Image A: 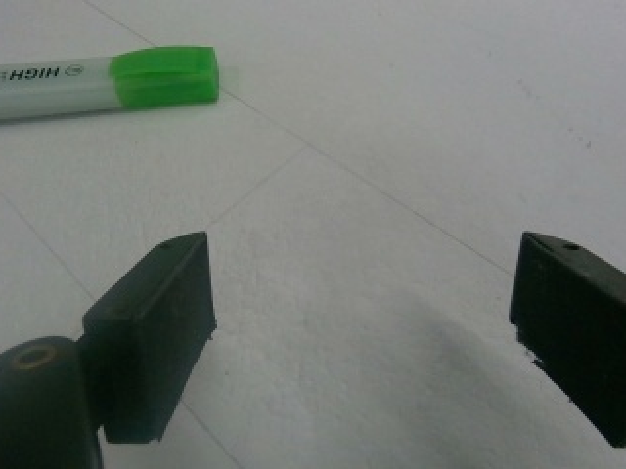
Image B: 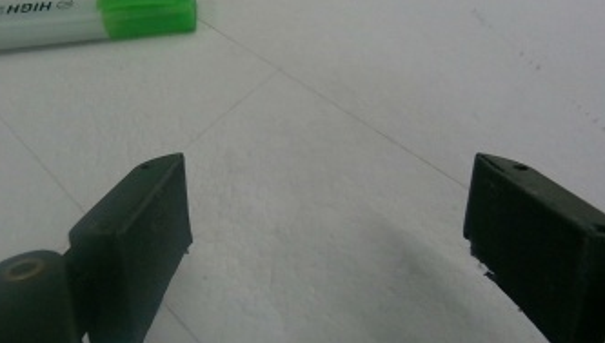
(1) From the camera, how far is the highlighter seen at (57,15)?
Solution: approximately 16.7 cm
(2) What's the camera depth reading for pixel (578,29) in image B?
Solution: approximately 18.1 cm
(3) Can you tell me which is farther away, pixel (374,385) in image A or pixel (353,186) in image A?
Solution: pixel (353,186) in image A
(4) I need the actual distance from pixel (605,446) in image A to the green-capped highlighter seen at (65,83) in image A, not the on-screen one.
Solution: approximately 22.1 cm
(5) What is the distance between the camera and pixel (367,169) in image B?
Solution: approximately 14.3 cm
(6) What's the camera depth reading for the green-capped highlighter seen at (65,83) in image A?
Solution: approximately 17.2 cm
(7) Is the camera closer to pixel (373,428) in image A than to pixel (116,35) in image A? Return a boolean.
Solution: true
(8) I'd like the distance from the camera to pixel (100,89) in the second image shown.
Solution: approximately 16.2 cm
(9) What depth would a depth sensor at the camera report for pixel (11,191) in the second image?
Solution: approximately 13.8 cm
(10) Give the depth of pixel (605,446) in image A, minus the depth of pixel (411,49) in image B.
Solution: -6.5 cm
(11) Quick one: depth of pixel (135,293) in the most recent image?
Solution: approximately 6.9 cm
